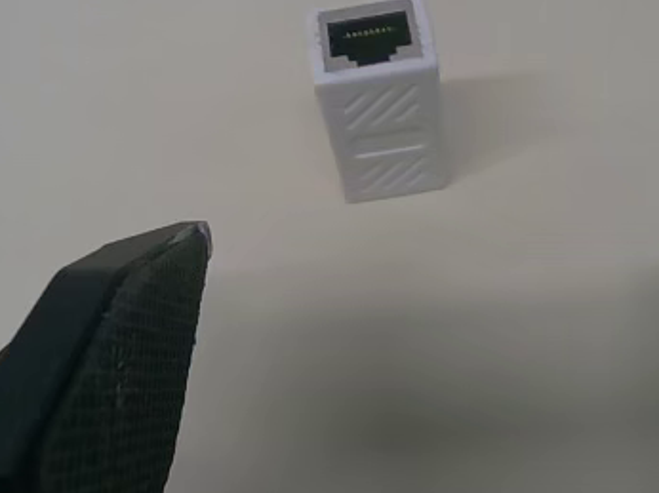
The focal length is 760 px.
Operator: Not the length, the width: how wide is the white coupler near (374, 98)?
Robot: In reality, the white coupler near (374, 98) is 2.0 centimetres wide.
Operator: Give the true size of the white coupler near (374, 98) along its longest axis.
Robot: The length of the white coupler near (374, 98) is about 3.7 centimetres.
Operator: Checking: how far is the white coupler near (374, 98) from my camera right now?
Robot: From the viewpoint of this photo, the white coupler near (374, 98) is 12.4 centimetres away.
